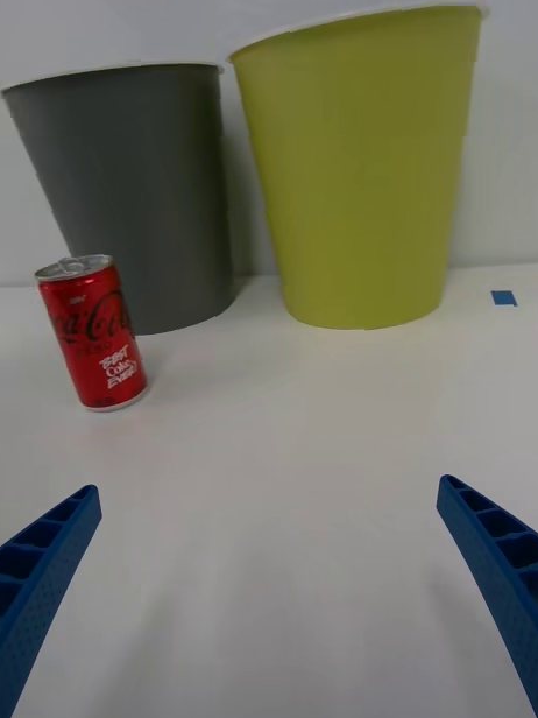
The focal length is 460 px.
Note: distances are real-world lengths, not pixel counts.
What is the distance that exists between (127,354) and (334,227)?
0.190 m

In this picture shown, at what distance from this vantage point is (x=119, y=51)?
1.646ft

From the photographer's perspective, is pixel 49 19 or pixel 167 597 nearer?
pixel 167 597

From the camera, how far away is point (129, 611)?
19.2 cm

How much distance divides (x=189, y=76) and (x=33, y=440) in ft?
1.022

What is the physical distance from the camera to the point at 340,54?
300 millimetres

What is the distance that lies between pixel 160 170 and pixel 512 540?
378 millimetres

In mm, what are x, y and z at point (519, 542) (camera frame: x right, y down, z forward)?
(66, 49, 119)

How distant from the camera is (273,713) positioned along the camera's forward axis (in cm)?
15.2

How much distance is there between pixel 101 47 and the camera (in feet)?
1.656

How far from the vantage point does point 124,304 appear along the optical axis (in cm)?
32.6

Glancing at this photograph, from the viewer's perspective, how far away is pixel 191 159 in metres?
0.404

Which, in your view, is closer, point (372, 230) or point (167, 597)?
point (167, 597)

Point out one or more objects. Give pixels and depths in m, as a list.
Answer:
- light green bin (358,166): 0.339 m
- gray bin (134,195): 0.395 m
- small red can (93,333): 0.308 m

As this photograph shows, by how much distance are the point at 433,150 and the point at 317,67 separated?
0.106m

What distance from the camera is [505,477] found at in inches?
9.18

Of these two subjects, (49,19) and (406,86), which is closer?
(406,86)

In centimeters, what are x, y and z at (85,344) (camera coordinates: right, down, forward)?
(-12.5, -1.0, 31.0)
